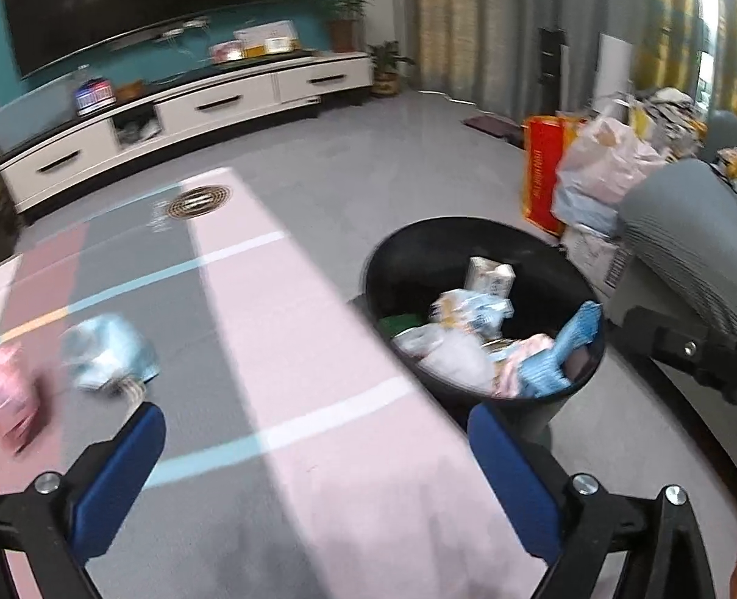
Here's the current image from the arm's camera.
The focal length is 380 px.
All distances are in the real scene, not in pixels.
Input: How far is the spot at pixel (x=309, y=545) away from the spot at pixel (x=122, y=163)? Reply in plain English.
Output: The segment joining the spot at pixel (x=309, y=545) and the spot at pixel (x=122, y=163) has a length of 188.7 cm.
Input: The spot at pixel (x=419, y=577) is how far from the camera? Reply in plain English.
Output: The estimated depth of the spot at pixel (x=419, y=577) from the camera is 16.2 cm.
Input: Could you estimate how far the spot at pixel (x=122, y=163) is from the camera? Reply in plain English.
Output: The z-distance from the camera to the spot at pixel (x=122, y=163) is 144.3 cm.
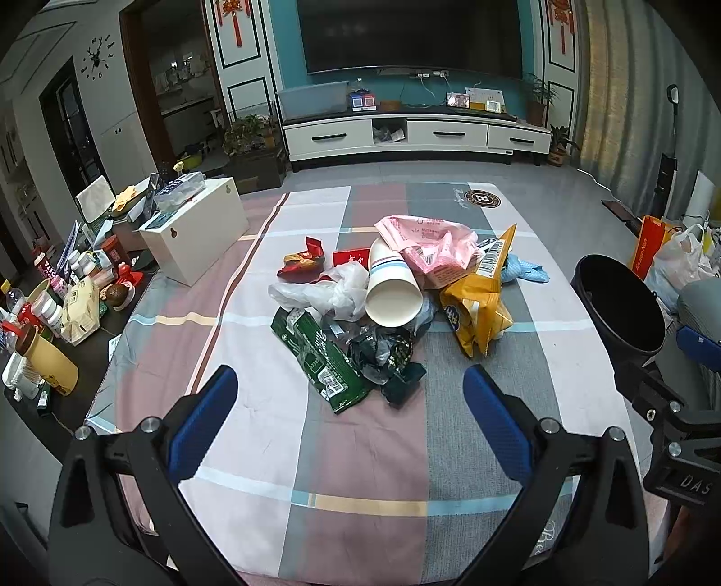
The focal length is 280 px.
Input: How far is the spot at pixel (x=554, y=121) away from the spot at pixel (x=360, y=477)? Reply in plain English.
Output: The segment joining the spot at pixel (x=554, y=121) and the spot at pixel (x=360, y=477) has a length of 281.4 cm.
Input: The spot at pixel (x=345, y=287) is how far from the camera? Reply in plain English.
Output: The estimated depth of the spot at pixel (x=345, y=287) from the camera is 29.2 cm.
Input: Could you estimate how far the spot at pixel (x=554, y=121) is from the camera? Reply in plain English.
Output: The z-distance from the camera to the spot at pixel (x=554, y=121) is 158.9 cm.
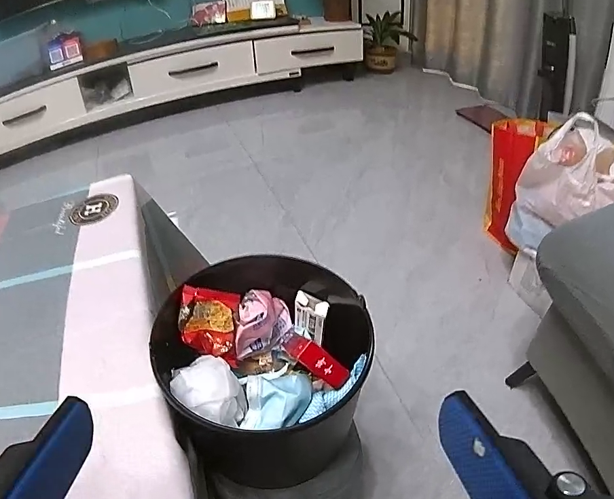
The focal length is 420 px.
Input: How far is the spot at pixel (x=204, y=12) away from the spot at pixel (x=150, y=366)? Reply in plain English.
Output: The segment joining the spot at pixel (x=204, y=12) and the spot at pixel (x=150, y=366) has a length of 205.2 cm.
Input: The spot at pixel (x=434, y=493) is how far from the camera? Reply in plain English.
Output: The estimated depth of the spot at pixel (x=434, y=493) from the camera is 63.3 cm.
Input: Could you estimate how far the spot at pixel (x=238, y=103) is from the camera? Reply in plain English.
Output: The z-distance from the camera to the spot at pixel (x=238, y=103) is 197.2 cm.
